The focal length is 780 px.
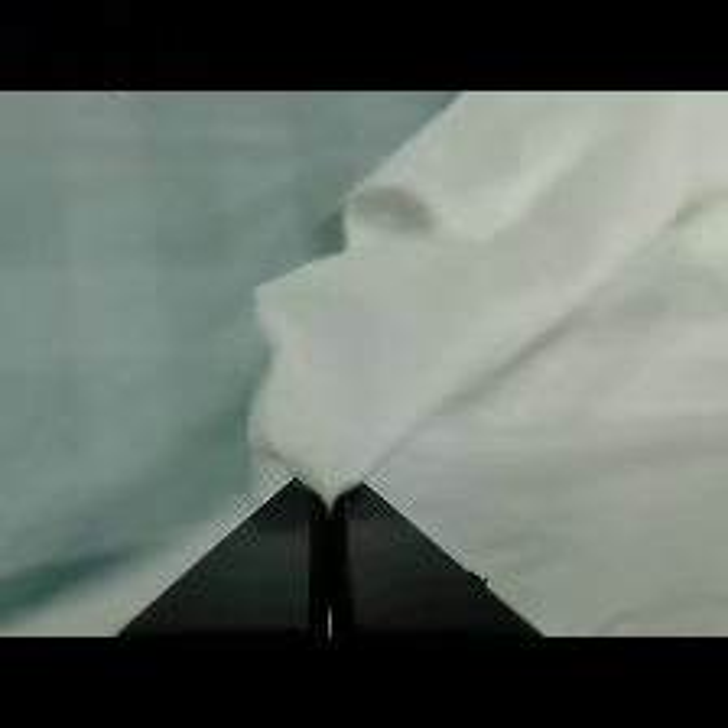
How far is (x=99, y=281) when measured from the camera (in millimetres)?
342

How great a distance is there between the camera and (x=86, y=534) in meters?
0.337

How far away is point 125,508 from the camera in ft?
1.135

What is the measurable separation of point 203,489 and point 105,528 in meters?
0.047

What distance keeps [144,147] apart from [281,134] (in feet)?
0.226

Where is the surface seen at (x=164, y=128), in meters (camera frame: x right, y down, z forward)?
(-0.079, -0.113, 0.354)

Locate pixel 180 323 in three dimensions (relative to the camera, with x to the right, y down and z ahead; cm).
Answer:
(-7.3, -2.5, 36.0)

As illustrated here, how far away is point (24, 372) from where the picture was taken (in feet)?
1.073

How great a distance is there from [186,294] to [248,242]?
41mm

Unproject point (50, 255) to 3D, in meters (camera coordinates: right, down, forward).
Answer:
(-0.123, -0.052, 0.331)

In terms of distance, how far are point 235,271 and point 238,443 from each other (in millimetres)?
82

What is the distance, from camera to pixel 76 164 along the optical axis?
336 millimetres

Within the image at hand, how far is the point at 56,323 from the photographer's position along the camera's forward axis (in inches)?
13.12

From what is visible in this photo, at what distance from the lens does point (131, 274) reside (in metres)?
0.348

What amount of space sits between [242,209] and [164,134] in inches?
1.91

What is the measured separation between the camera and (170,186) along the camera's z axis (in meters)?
0.357

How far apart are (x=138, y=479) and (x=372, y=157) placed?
20.2 cm

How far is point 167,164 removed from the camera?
35.5 centimetres
